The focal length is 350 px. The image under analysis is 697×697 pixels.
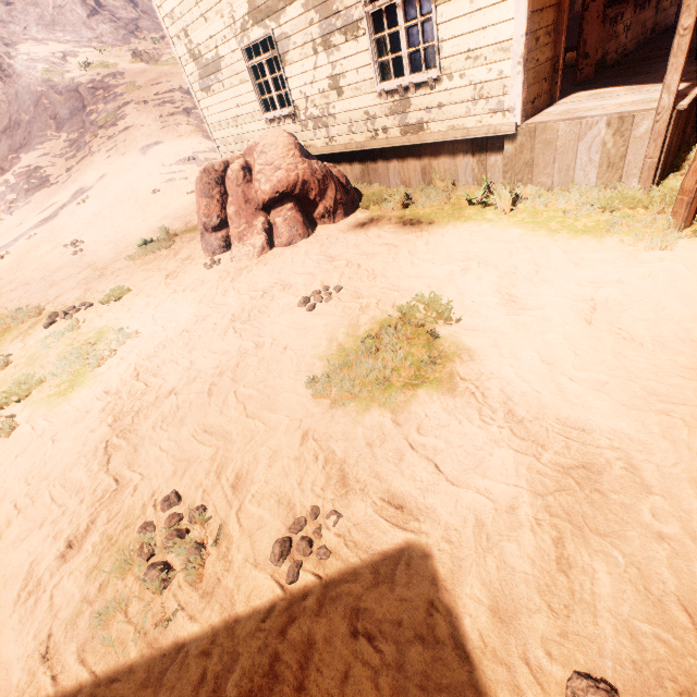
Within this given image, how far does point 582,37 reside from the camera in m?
6.41

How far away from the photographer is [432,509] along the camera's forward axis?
7.56 feet

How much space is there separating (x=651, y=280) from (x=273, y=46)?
9.01 metres

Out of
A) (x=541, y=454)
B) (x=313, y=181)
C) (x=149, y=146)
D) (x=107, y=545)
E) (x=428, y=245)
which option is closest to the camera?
(x=541, y=454)

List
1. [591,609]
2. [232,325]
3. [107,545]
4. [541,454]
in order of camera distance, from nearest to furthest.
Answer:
1. [591,609]
2. [541,454]
3. [107,545]
4. [232,325]

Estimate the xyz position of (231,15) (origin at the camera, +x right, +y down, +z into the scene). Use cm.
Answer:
(-269, -765, 802)

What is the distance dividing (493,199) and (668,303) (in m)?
3.62

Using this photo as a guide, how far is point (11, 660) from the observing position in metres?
2.23

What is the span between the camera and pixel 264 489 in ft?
8.96

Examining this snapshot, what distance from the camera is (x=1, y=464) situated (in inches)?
151

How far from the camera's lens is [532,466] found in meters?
2.34

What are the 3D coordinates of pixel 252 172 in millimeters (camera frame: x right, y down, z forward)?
(-1962, -3580, 7094)

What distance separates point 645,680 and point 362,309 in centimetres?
362

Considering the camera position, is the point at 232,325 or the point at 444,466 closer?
the point at 444,466

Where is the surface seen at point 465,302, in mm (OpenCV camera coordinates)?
(1333, -527, 3967)

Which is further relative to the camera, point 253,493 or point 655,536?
point 253,493

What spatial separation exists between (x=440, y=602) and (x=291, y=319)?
11.4 feet

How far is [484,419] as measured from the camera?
8.89 ft

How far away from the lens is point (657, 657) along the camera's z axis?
5.10 ft

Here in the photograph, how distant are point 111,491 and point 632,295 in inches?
203

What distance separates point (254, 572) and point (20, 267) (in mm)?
13914

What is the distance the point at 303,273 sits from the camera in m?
5.67
